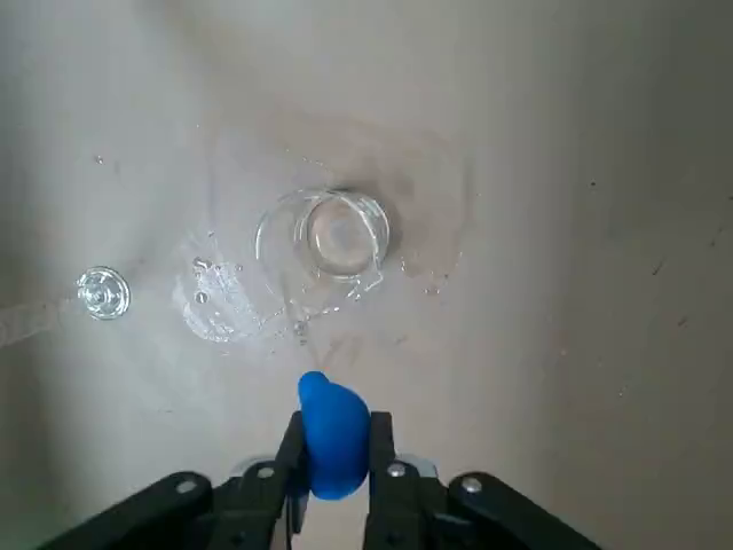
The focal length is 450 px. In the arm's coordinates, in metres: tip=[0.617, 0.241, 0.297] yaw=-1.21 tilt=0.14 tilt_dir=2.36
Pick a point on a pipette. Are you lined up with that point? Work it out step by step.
Pipette: pixel (333, 434)
Going straight down, the gripper lands at: (343, 432)
Gap right in the picture ~ 0.001 m
Gap up in the picture ~ 0.012 m
Picture right, in the arm's axes = (cos(yaw), sin(yaw)) = (cos(-1.21), sin(-1.21)) = (0.353, -0.936)
Picture up, in the arm's axes = (-sin(yaw), cos(yaw)) = (0.936, 0.353)
Move = gap right * picture right + gap up * picture up = 0.001 * (0.353, -0.936) + 0.012 * (0.936, 0.353) = (0.012, 0.003) m
Target = tip + move = (0.617, 0.241) + (0.012, 0.003) = (0.629, 0.244) m
Distance to move = sqrt(0.012**2 + 0.003**2) = 0.012 m
Lined up (within 0.02 m)? 0.012 < 0.02, so yes
